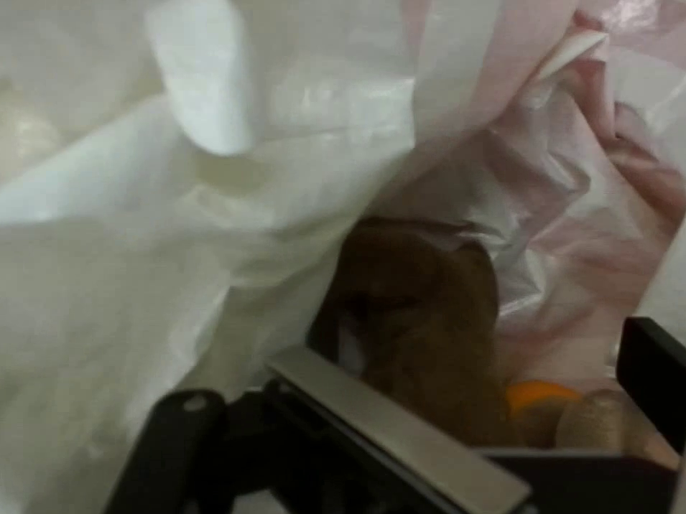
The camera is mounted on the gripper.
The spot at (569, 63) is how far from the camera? 19 centimeters
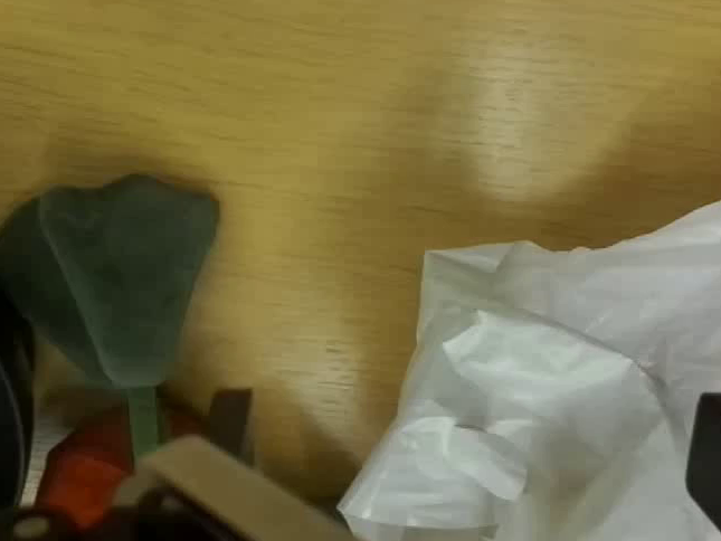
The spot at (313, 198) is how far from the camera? 32 centimeters
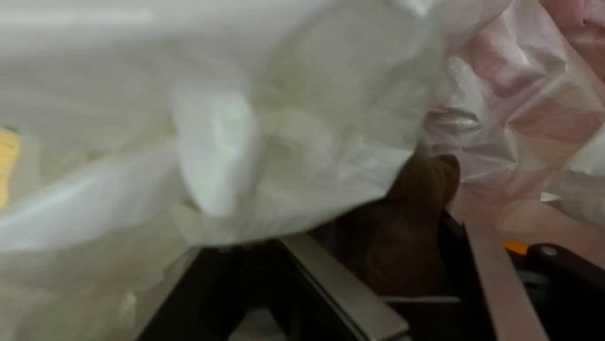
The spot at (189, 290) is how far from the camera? 9 centimeters
